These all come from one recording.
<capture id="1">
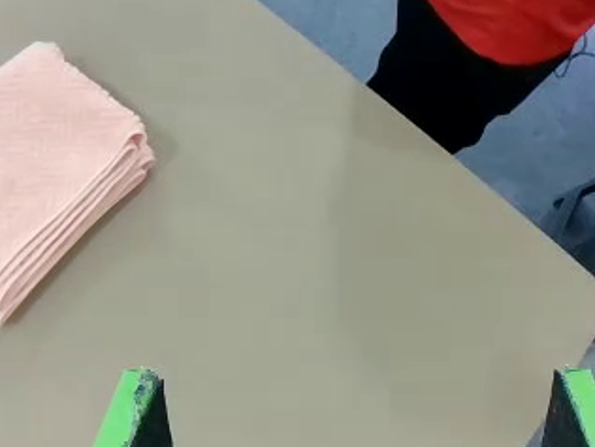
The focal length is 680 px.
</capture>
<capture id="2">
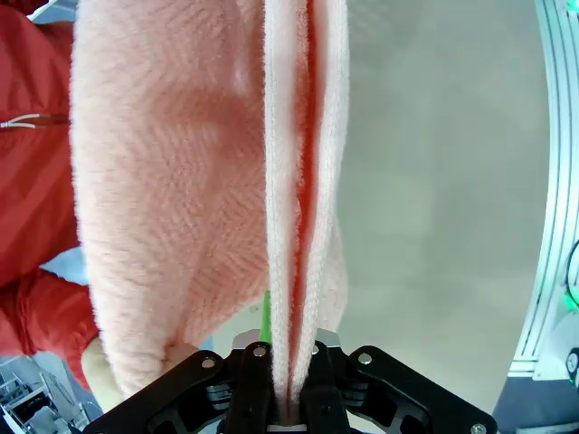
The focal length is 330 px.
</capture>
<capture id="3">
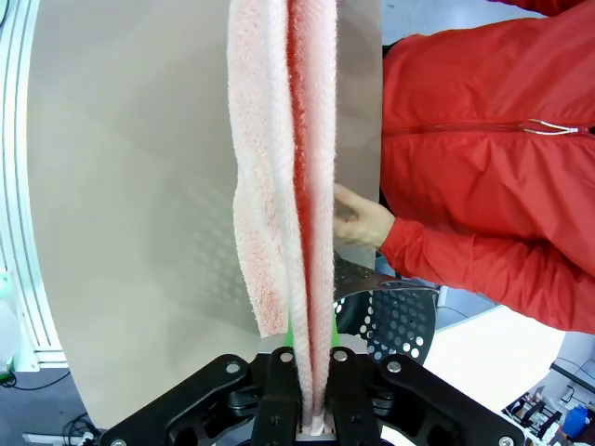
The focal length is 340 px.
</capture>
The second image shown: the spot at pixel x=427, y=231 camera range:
47cm.
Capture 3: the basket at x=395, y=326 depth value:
56cm.
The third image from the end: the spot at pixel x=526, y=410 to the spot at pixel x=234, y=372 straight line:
31cm.
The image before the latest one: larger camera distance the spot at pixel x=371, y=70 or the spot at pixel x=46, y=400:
The spot at pixel x=46, y=400.
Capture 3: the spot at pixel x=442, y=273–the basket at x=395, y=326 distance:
16cm.
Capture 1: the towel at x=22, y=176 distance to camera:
66cm.
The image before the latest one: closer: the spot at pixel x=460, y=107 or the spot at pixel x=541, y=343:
The spot at pixel x=460, y=107.
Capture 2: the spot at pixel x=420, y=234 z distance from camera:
48cm.
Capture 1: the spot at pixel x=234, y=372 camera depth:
67cm.
